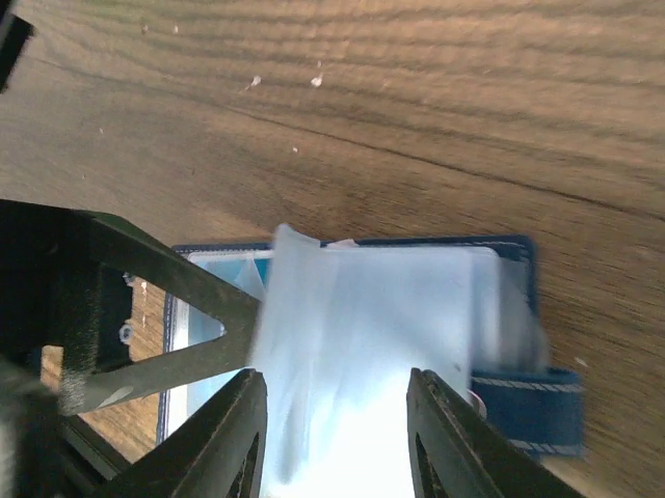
Question: So how far away from us is the surface at (612, 273) in this picture? Measure in cm. Roughly is fine.
Answer: It's roughly 12 centimetres from the lens.

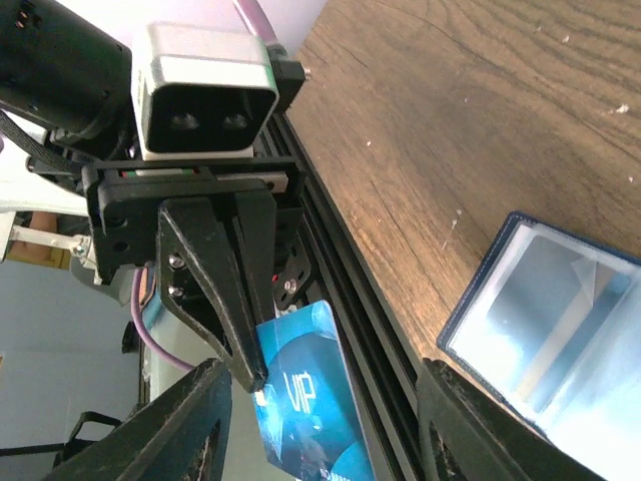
Question: So how far away from us is the surface at (210, 466) in this picture? Measure in cm. Roughly is fine.
Answer: It's roughly 8 centimetres from the lens.

